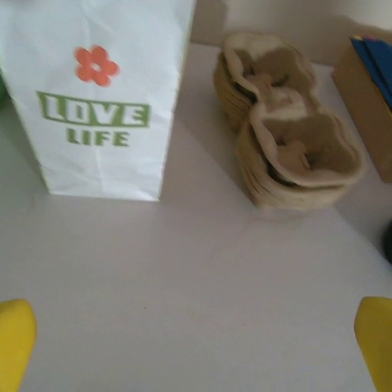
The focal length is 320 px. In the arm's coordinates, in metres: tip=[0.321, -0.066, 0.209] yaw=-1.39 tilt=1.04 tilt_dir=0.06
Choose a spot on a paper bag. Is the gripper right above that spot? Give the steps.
Paper bag: pixel (95, 90)
Where the gripper would land: (145, 370)
Gap right in the image ~ -0.053 m
Gap up in the image ~ 0.146 m
Image right, in the arm's axes = (cos(yaw), sin(yaw)) = (cos(-1.39), sin(-1.39)) = (0.180, -0.984)
Image up, in the arm's axes = (-sin(yaw), cos(yaw)) = (0.984, 0.180)
Move = gap right * image right + gap up * image up = -0.053 * (0.180, -0.984) + 0.146 * (0.984, 0.180) = (0.134, 0.078) m
Goal = tip + move = (0.321, -0.066) + (0.134, 0.078) = (0.455, 0.012) m
Length of the move = sqrt(0.134**2 + 0.078**2) = 0.155 m
Lined up (within 0.02 m)? 0.155 >= 0.02, so no
